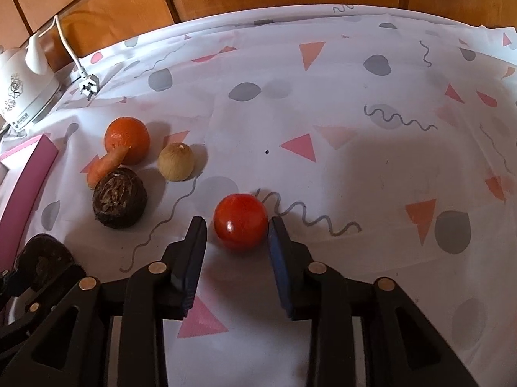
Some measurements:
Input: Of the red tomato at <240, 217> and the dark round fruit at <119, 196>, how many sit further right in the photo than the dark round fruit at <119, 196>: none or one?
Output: One.
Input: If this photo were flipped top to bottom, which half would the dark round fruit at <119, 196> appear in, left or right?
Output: Left.
